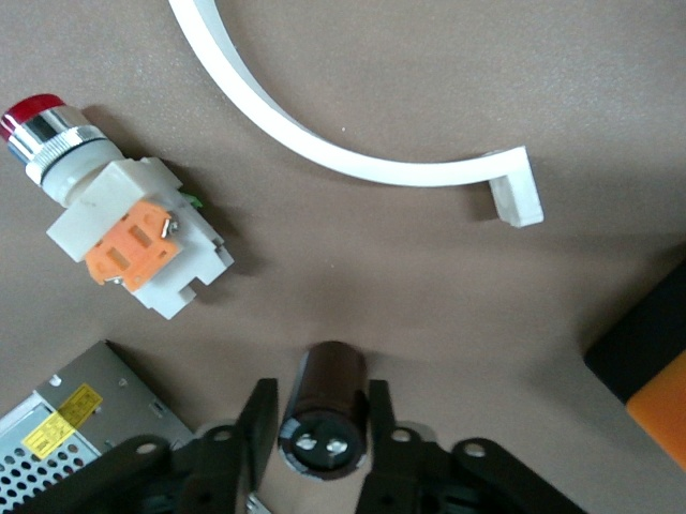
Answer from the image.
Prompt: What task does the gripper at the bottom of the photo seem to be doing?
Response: Grasping a dark cylindrical part

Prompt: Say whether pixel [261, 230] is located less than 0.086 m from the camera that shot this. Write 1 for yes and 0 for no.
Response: 0

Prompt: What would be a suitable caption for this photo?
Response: A black robotic gripper closes around a dark cylinder among assorted parts on a grey-brown surface.

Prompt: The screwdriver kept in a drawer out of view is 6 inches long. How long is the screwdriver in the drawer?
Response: 6 inches

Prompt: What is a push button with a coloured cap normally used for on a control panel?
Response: It is pressed to switch an electrical circuit or send a control signal.

